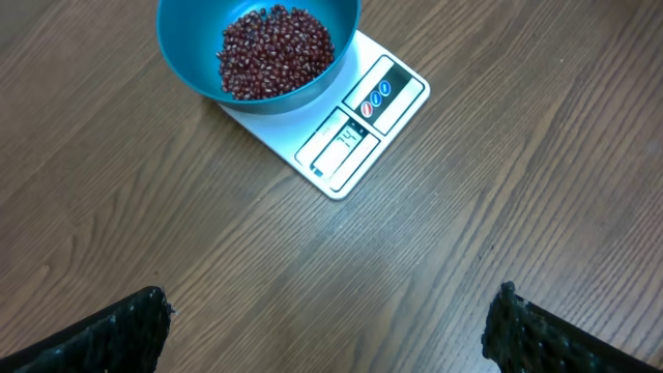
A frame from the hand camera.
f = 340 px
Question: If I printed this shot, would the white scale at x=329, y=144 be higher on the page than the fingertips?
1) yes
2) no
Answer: 1

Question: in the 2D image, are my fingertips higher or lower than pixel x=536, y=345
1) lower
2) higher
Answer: 2

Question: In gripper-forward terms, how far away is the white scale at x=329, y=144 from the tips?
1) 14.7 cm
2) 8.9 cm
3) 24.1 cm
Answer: 3

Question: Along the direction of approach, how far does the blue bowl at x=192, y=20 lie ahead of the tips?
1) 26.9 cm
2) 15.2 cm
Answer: 1

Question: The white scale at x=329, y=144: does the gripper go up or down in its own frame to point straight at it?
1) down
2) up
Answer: 1

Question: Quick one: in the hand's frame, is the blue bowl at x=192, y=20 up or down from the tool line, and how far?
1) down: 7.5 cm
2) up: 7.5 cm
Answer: 2

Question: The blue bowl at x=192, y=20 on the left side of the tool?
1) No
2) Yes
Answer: 2

